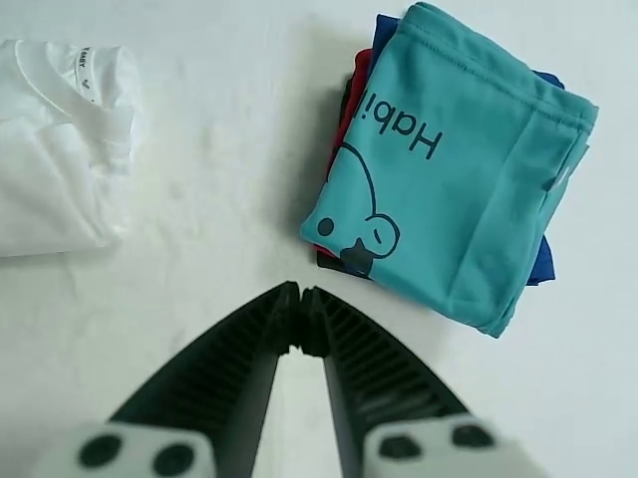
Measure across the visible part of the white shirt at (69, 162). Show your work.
Actual span ≈ 13.7 cm
Opposite edges: (69, 46), (69, 251)
Span in the image = 251 − 46 = 205 px
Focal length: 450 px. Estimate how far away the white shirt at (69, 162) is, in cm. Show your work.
Depth = focal length × actual span / span in the image = 450 × 13.7 / 205 = 30.1 cm
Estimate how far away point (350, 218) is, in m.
0.280
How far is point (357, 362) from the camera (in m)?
0.099
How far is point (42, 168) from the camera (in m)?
0.291
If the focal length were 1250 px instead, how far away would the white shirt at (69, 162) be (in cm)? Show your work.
Depth = focal length × actual span / span in the image = 1250 × 13.7 / 205 = 83.5 cm
